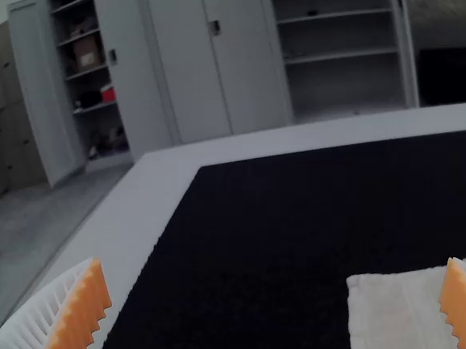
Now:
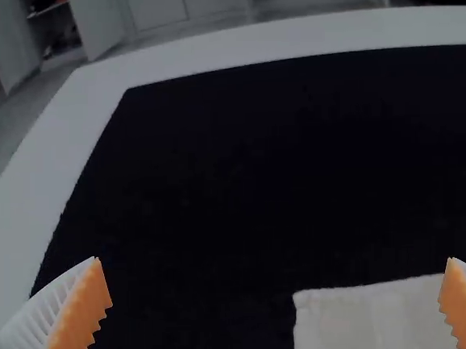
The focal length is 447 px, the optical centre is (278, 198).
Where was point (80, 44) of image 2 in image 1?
[126, 148]
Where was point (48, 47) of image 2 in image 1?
[93, 148]
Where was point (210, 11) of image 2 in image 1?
[253, 128]
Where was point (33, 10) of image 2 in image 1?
[79, 105]
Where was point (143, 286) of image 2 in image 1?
[230, 281]
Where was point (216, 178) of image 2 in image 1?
[284, 220]
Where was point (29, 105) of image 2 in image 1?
[74, 200]
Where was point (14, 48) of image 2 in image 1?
[60, 142]
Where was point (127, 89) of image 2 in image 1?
[201, 167]
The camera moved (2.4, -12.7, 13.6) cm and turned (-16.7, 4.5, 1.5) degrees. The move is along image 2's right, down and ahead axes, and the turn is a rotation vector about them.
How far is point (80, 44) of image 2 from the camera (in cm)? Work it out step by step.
Match in image 1: (126, 148)
Lens distortion: too large to triangulate
Depth ≈ 325.3 cm
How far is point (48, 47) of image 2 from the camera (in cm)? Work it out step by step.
Match in image 1: (93, 148)
Lens distortion: too large to triangulate
Depth ≈ 335.5 cm
